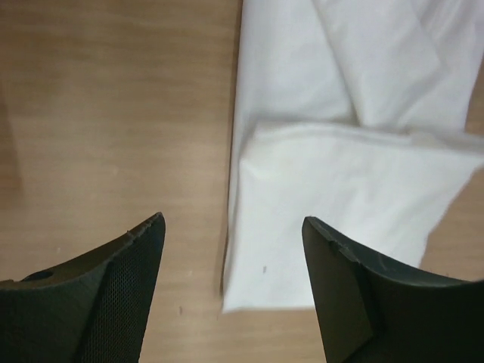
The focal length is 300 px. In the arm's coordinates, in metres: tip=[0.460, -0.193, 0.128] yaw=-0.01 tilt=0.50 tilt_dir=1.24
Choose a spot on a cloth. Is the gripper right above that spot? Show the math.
Cloth: at (355, 88)
Where the gripper would land: (214, 154)
Offset right in the picture ~ 0.117 m
Offset up in the picture ~ 0.052 m
Picture right, in the arm's axes = (cos(yaw), sin(yaw)) = (cos(-0.01), sin(-0.01)) = (1.000, -0.010)
Picture up, in the arm's axes = (-sin(yaw), cos(yaw)) = (0.010, 1.000)
Move = offset right * picture right + offset up * picture up = 0.117 * (1.000, -0.010) + 0.052 * (0.010, 1.000) = (0.118, 0.051) m
Goal = tip + move = (0.460, -0.193) + (0.118, 0.051) = (0.578, -0.142) m
Length of the move = sqrt(0.118**2 + 0.051**2) = 0.129 m
Lined up (within 0.02 m)? 0.129 >= 0.02, so no
